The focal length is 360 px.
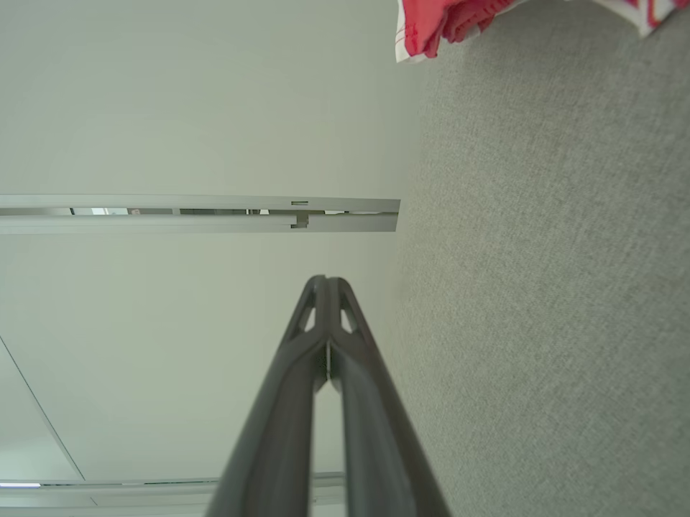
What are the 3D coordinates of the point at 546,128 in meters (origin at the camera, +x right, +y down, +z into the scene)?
(0.098, -0.064, 0.180)

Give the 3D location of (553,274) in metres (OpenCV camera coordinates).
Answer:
(0.099, 0.008, 0.177)

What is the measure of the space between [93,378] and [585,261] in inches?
38.53

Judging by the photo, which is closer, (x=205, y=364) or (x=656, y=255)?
(x=656, y=255)

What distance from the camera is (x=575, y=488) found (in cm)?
16.6

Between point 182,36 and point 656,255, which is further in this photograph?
point 182,36

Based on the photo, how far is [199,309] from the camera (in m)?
0.750

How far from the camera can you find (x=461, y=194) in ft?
0.862

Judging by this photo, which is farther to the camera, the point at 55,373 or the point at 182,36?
the point at 55,373

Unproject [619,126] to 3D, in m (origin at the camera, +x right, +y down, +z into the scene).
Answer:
(0.106, -0.051, 0.142)

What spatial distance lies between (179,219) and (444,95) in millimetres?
531

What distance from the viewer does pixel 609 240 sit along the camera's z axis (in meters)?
0.148

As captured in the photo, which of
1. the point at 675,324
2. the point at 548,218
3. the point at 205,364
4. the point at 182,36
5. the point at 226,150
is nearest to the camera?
the point at 675,324

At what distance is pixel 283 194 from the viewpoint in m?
0.676

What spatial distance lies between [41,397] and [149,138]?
71.8cm

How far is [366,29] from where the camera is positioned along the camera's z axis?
568 millimetres

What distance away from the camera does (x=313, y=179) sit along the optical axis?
0.669m

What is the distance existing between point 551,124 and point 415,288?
20.4 centimetres

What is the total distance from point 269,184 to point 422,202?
1.300 feet

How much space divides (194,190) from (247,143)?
0.435ft

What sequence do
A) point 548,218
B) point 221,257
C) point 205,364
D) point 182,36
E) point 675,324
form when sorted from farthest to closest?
point 205,364, point 221,257, point 182,36, point 548,218, point 675,324

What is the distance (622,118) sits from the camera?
14.1cm

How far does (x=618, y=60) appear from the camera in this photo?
14.2 centimetres
